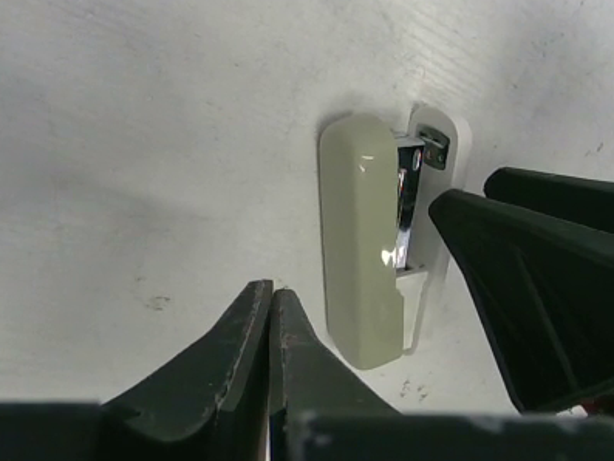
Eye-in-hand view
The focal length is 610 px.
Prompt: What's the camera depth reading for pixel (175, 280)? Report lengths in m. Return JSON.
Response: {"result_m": 0.216}

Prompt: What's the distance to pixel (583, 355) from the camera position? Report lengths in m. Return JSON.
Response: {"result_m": 0.183}

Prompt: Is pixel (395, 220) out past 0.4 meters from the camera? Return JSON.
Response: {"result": false}

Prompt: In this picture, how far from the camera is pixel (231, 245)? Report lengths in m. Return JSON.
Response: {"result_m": 0.221}

